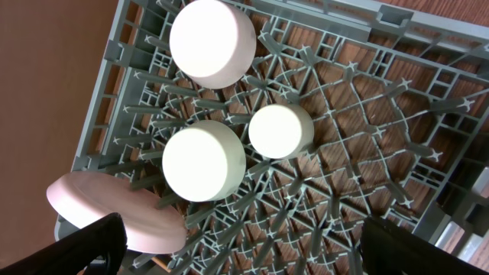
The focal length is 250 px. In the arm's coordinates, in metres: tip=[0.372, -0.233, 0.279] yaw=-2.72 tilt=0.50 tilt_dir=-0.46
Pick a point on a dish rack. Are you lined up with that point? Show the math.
Dish rack: at (376, 63)
Where the gripper would land: (306, 152)
Error right in the picture ≈ 0.086 m
Error up in the picture ≈ 0.119 m
Picture right, in the arm's axes = (cos(yaw), sin(yaw)) = (cos(-2.72), sin(-2.72)) = (-0.912, -0.409)
Picture up, in the arm's axes = (-sin(yaw), cos(yaw)) = (0.409, -0.912)
Move = error right × picture right + error up × picture up = 0.086 × (-0.912, -0.409) + 0.119 × (0.409, -0.912) = (-0.030, -0.144) m
Target = tip + move = (0.372, -0.233) + (-0.030, -0.144) = (0.342, -0.377) m
Length of the move = √((-0.030)² + (-0.144)²) = 0.147 m
Lined up (within 0.02 m)? 0.147 ≥ 0.02, so no
